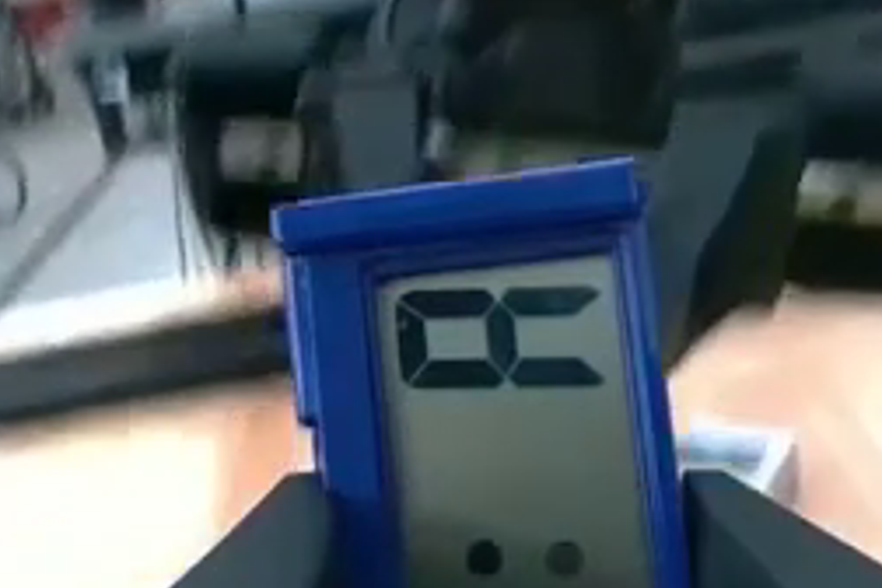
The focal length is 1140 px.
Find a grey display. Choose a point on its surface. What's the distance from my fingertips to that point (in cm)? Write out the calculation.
Where the fingertips would meet: pixel (524, 517), depth ≈ 11.0 cm
Grey display: pixel (505, 341), depth ≈ 9.5 cm
Forward = object depth − fingertip depth = 9.5 − 11.0 = -1.5 cm
Right of the fingertips ≈ -0.3 cm
Down from the fingertips ≈ -1.7 cm
Distance = √(forward² + right² + down²) = √((-1.5)² + (-0.3)² + (-1.7)²) = 2.3 cm
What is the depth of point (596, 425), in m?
0.093
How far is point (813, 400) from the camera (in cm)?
44.8
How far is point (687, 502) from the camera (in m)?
0.098
